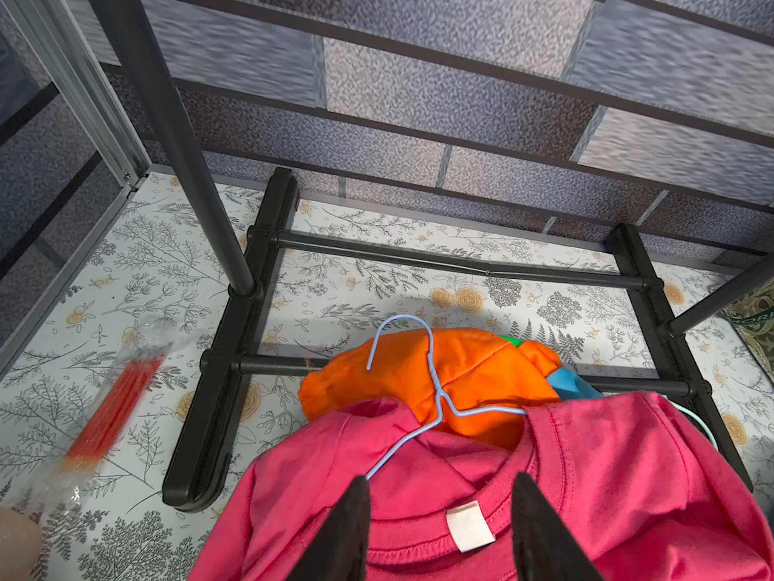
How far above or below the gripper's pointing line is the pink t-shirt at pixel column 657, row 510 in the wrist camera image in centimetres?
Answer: down by 14.9 centimetres
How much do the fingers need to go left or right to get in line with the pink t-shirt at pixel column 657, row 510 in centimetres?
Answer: right by 15.8 centimetres
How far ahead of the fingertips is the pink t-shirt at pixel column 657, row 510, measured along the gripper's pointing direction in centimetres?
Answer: ~8.8 centimetres
